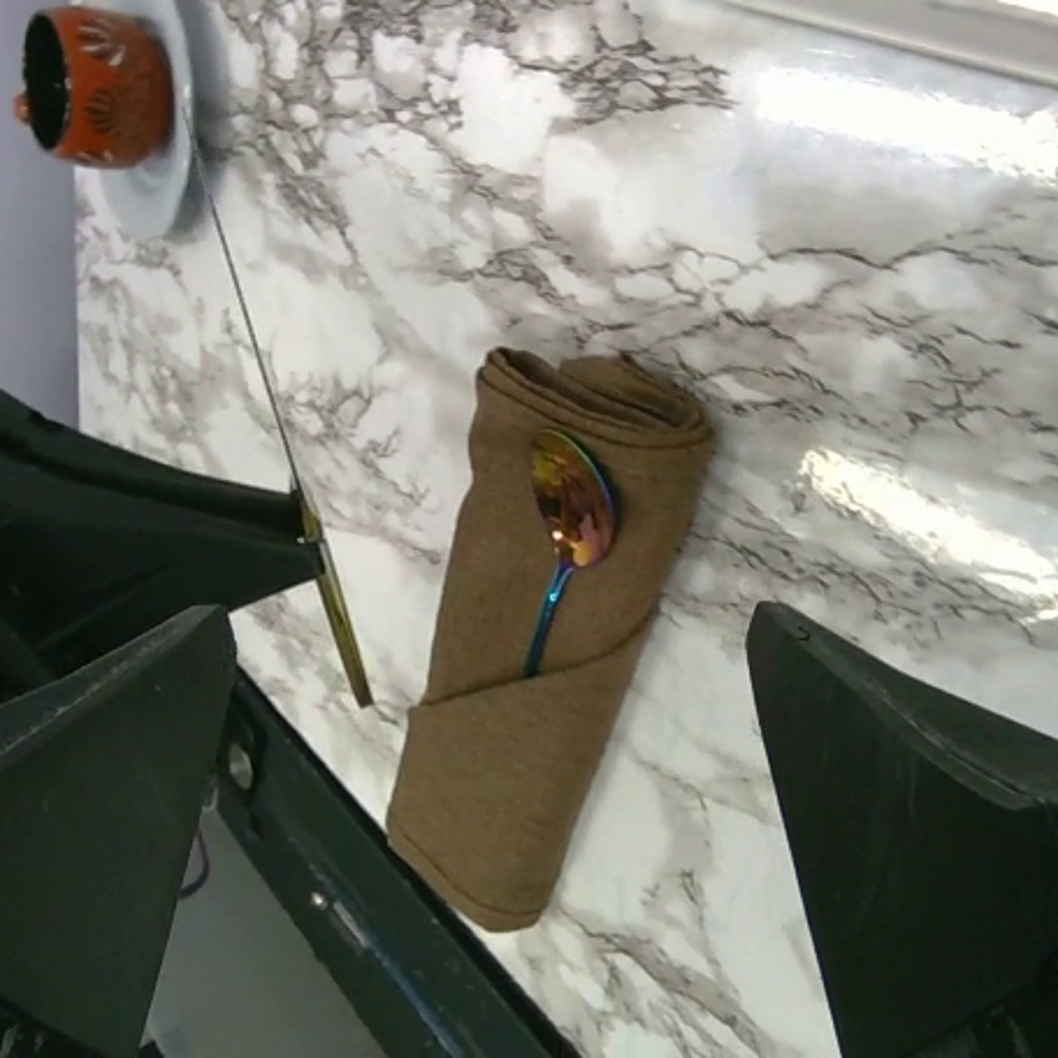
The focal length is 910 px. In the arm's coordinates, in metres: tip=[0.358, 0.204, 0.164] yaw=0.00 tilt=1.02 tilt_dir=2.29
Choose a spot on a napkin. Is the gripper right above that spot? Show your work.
Napkin: pixel (504, 745)
Spot straight below the gripper: (892, 509)
Error right in the picture ~ -0.135 m
Error up in the picture ~ -0.105 m
Picture right, in the arm's axes = (cos(yaw), sin(yaw)) = (cos(0.00), sin(0.00)) = (1.000, 0.000)
Picture up, in the arm's axes = (-sin(yaw), cos(yaw)) = (0.000, 1.000)
Move = error right * picture right + error up * picture up = -0.135 * (1.000, 0.000) + (-0.105) * (0.000, 1.000) = (-0.135, -0.105) m
Target = tip + move = (0.358, 0.204) + (-0.135, -0.105) = (0.223, 0.099) m
Length of the move = sqrt((-0.135)**2 + (-0.105)**2) = 0.171 m
Lined up (within 0.02 m)? 0.171 >= 0.02, so no
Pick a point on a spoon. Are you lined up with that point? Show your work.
Spoon: pixel (576, 506)
Spot straight below the gripper: (892, 509)
Error right in the picture ~ -0.091 m
Error up in the picture ~ -0.007 m
Picture right, in the arm's axes = (cos(yaw), sin(yaw)) = (cos(0.00), sin(0.00)) = (1.000, 0.000)
Picture up, in the arm's axes = (-sin(yaw), cos(yaw)) = (0.000, 1.000)
Move = error right * picture right + error up * picture up = -0.091 * (1.000, 0.000) + (-0.007) * (0.000, 1.000) = (-0.091, -0.007) m
Target = tip + move = (0.358, 0.204) + (-0.091, -0.007) = (0.267, 0.197) m
Length of the move = sqrt((-0.091)**2 + (-0.007)**2) = 0.091 m
Lined up (within 0.02 m)? 0.091 >= 0.02, so no
